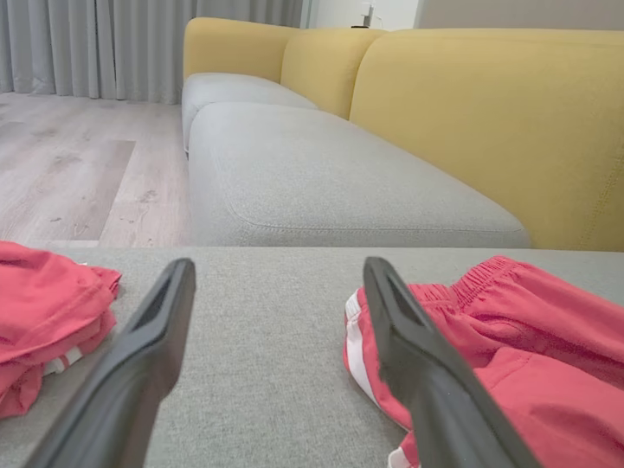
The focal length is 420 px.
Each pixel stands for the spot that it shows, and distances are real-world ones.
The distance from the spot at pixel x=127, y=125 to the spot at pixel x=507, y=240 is 243 centimetres.
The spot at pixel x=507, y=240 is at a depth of 76 centimetres.
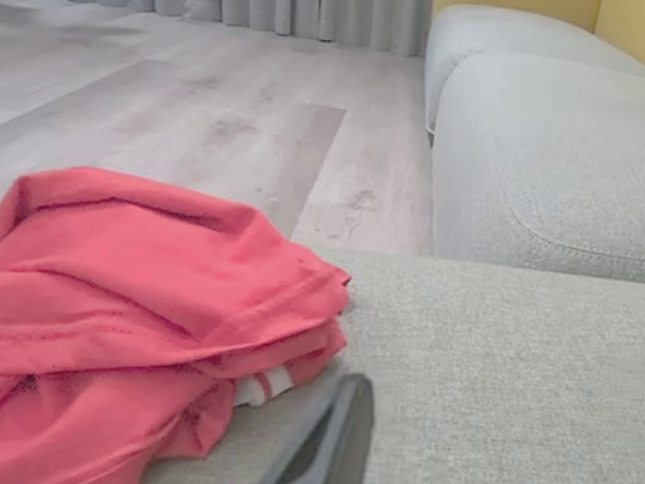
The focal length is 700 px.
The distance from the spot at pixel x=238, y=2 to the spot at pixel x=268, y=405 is 368 centimetres.
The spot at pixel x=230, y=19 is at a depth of 378 centimetres.
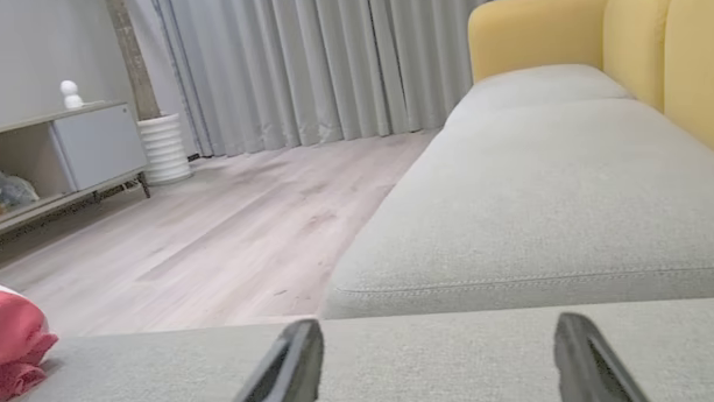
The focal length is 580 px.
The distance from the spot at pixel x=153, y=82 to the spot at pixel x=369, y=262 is 346 centimetres.
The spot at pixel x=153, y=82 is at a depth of 382 centimetres.
